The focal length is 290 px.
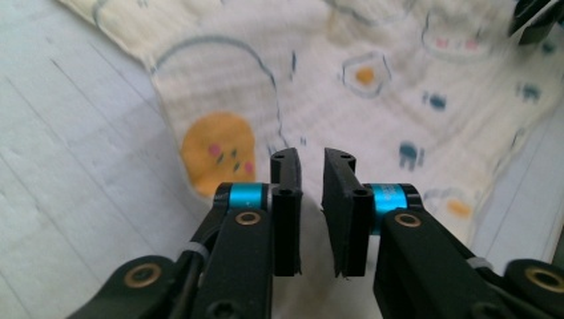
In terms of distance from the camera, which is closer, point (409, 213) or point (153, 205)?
point (409, 213)

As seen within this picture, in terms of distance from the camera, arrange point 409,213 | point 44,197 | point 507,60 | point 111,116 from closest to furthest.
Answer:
point 409,213, point 44,197, point 111,116, point 507,60

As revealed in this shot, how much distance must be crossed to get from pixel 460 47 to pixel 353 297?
0.648 ft

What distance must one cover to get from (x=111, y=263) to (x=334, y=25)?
181 mm

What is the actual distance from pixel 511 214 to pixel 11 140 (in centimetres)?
24.4

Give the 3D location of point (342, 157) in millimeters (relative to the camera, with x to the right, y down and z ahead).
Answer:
(21, -1, 100)

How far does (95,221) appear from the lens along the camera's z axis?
4.43 inches

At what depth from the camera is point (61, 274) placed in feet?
0.337

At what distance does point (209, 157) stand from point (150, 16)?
10.5 centimetres

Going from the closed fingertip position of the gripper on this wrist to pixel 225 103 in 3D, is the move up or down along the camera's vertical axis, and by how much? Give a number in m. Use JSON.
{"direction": "up", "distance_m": 0.034}

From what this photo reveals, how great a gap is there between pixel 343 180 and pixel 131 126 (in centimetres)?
10.3

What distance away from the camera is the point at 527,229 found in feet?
0.504

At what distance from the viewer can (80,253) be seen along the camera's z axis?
0.351 ft

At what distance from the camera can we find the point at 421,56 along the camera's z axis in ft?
0.675

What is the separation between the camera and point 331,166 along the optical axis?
94 mm

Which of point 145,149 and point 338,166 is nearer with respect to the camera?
point 338,166

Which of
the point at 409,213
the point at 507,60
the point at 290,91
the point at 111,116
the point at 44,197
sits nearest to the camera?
the point at 409,213

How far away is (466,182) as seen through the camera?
15.7 cm

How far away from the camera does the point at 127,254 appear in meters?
0.110

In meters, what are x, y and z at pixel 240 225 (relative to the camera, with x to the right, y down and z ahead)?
(-0.010, 0.015, 0.067)

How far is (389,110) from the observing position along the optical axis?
0.174 meters

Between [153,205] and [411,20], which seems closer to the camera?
[153,205]

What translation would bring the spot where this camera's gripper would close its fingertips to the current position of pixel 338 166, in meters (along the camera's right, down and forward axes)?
(0.008, -0.005, -0.021)

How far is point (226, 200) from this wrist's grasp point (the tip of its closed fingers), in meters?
0.041

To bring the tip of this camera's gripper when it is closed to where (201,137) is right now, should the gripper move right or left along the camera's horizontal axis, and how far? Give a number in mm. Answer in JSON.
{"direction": "left", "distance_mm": 44}

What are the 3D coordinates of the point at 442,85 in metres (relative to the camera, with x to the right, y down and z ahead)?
(0.108, -0.050, 0.193)

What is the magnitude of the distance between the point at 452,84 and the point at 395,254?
0.570 feet
